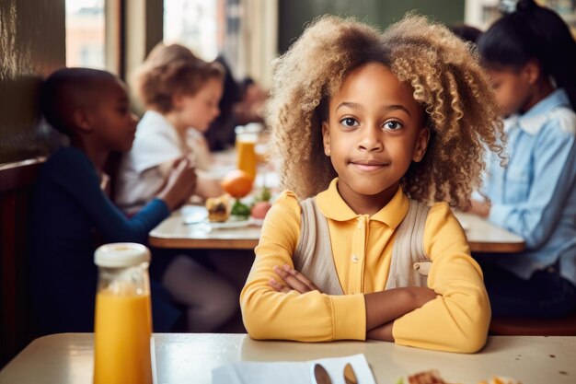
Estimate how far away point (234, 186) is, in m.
2.807
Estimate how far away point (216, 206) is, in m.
2.373
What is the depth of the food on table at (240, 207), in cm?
242.8
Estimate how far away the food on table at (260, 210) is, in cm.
239.0
